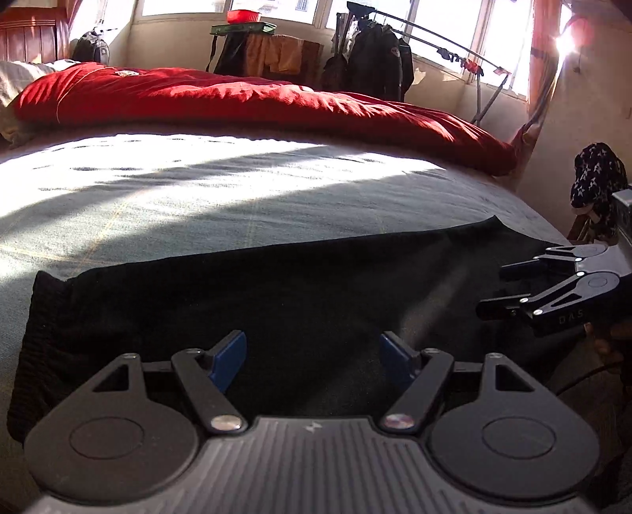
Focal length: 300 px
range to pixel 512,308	19 centimeters.
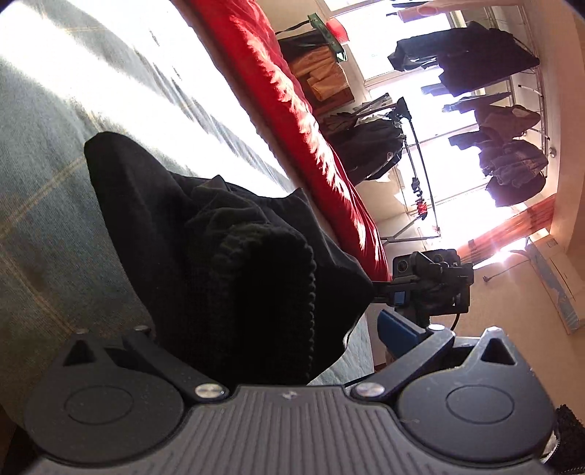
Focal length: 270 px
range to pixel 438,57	137 centimeters.
